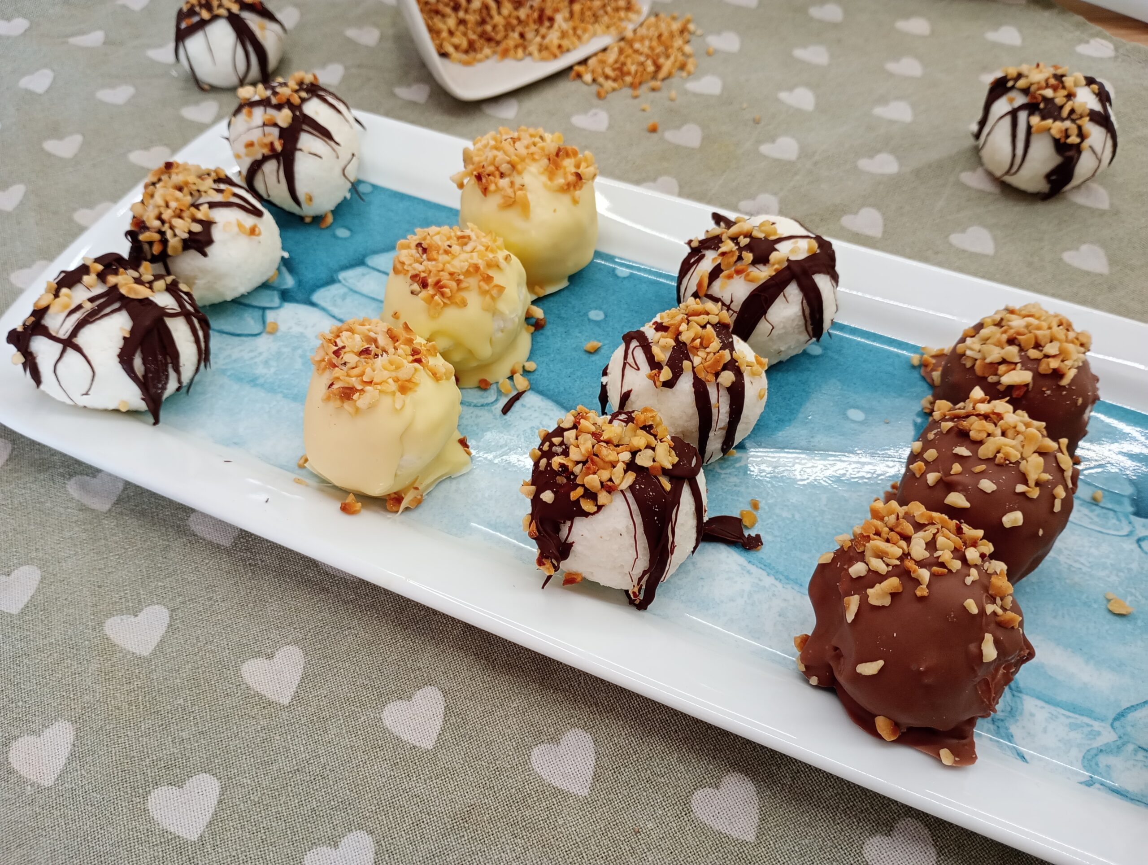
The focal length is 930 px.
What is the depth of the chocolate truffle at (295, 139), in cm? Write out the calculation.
Endpoints: (305, 73), (305, 221)
True span ≈ 4.1 cm
Span in pixels = 221 − 73 = 148 px
Distance from the camera = focal length × true span / span in pixels = 930 × 4.1 / 148 = 25.8 cm
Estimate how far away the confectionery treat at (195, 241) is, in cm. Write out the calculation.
Endpoints: (143, 187), (273, 275)
True span ≈ 4.2 cm
Span in pixels = √((273 − 143)² + (275 − 187)²) = 157 px
Distance from the camera = focal length × true span / span in pixels = 930 × 4.2 / 157 = 24.9 cm
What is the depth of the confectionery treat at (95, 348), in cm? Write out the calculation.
Endpoints: (51, 281), (188, 385)
True span ≈ 4.2 cm
Span in pixels = √((188 − 51)² + (385 − 281)²) = 172 px
Distance from the camera = focal length × true span / span in pixels = 930 × 4.2 / 172 = 22.7 cm
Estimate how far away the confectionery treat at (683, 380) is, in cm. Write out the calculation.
Endpoints: (623, 336), (763, 409)
True span ≈ 3.5 cm
Span in pixels = √((763 − 623)² + (409 − 336)²) = 158 px
Distance from the camera = focal length × true span / span in pixels = 930 × 3.5 / 158 = 20.6 cm
